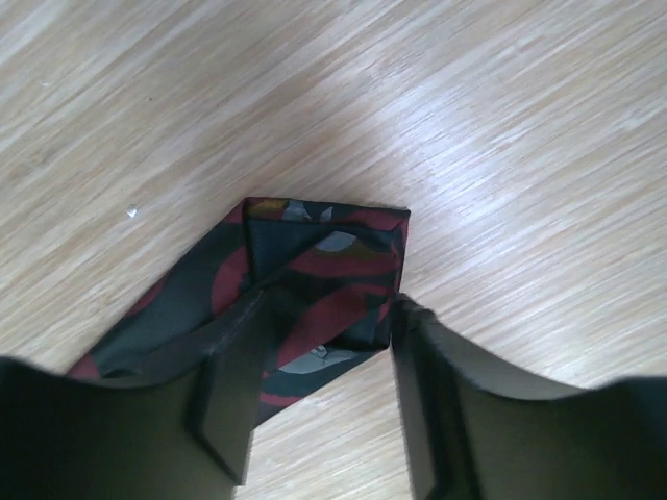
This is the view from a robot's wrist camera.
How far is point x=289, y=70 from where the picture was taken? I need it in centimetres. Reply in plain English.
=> The distance between the lens and point x=289, y=70 is 13 centimetres.
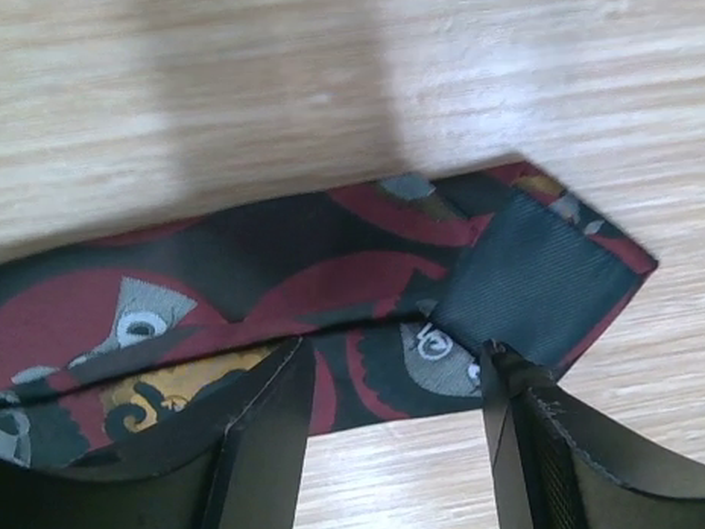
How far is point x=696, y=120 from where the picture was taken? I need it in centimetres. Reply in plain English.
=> The distance between the lens and point x=696, y=120 is 16 centimetres.
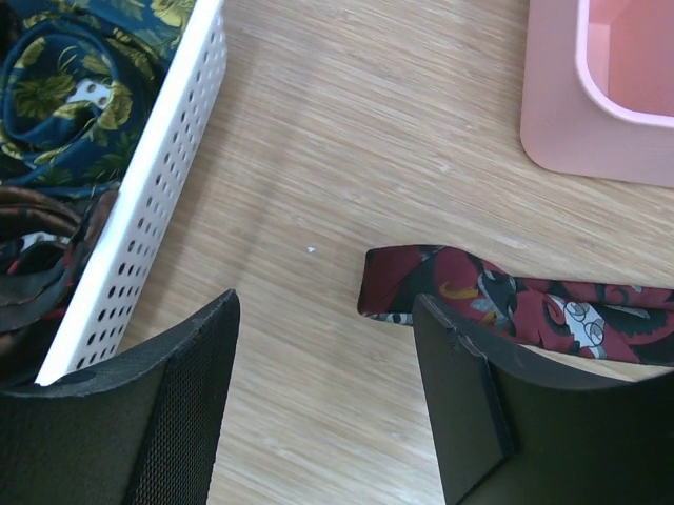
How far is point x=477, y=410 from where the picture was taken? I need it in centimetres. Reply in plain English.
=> The distance between the lens and point x=477, y=410 is 8 centimetres.
